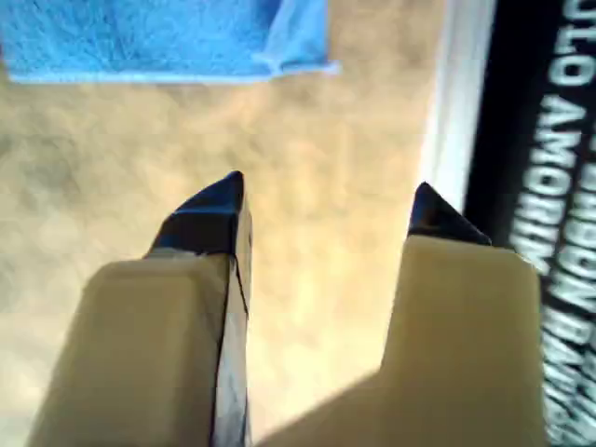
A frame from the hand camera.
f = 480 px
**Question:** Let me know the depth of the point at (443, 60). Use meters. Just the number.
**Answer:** 0.377

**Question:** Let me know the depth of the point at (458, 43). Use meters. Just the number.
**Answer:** 0.373

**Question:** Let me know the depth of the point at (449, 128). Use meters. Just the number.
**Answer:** 0.394

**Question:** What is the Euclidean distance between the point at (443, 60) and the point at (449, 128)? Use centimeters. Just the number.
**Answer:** 5.3

